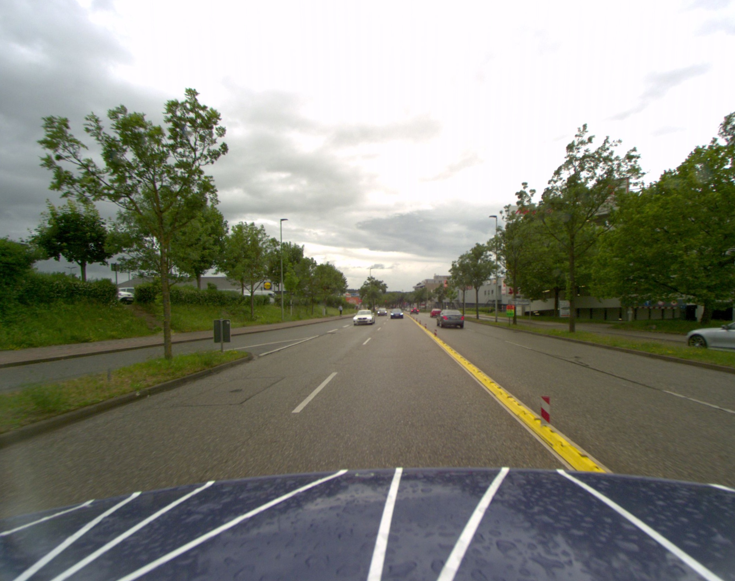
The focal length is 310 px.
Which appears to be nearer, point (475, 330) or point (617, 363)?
point (617, 363)

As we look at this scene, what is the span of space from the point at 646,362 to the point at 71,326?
22.3 m

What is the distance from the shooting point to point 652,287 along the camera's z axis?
64.8ft

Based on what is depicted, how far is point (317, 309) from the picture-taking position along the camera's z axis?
55.9 meters

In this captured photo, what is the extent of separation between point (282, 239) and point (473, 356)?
26.6 m

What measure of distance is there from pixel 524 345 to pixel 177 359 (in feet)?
42.1

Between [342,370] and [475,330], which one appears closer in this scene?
[342,370]

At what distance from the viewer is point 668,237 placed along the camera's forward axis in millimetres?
18421

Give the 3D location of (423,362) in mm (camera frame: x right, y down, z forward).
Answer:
(1737, 2179, 9197)

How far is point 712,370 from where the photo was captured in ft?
23.6

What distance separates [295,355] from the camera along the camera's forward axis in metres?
12.0

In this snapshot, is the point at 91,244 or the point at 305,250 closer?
the point at 91,244

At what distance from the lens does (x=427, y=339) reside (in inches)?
606

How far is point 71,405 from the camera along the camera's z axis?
5.76 metres

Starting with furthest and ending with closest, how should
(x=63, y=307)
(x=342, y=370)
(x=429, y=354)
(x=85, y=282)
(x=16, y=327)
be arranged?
(x=85, y=282) → (x=63, y=307) → (x=16, y=327) → (x=429, y=354) → (x=342, y=370)

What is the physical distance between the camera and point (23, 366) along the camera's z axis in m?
9.40

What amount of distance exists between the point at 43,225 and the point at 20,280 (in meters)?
6.38

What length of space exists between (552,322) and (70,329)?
119 feet

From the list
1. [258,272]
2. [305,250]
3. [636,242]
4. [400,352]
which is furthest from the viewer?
[305,250]

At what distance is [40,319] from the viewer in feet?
47.4

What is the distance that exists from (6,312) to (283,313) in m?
20.2

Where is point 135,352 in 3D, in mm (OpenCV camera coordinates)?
(-8618, 2383, 12686)

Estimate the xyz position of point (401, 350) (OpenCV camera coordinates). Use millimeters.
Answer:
(1369, 2360, 12042)
